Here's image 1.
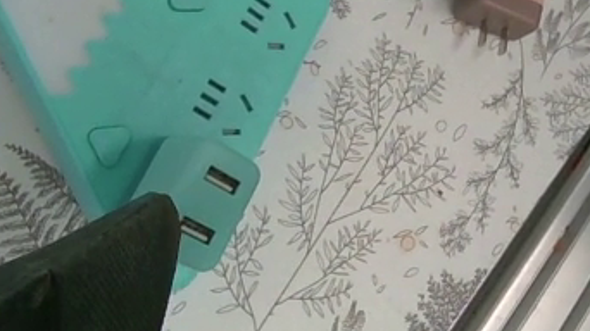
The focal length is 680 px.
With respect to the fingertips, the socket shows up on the left side of the frame.
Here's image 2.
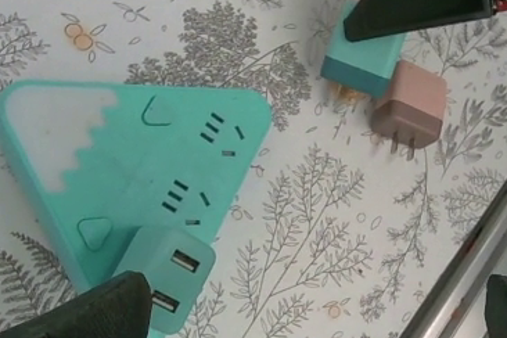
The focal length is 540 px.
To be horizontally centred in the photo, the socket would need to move right.
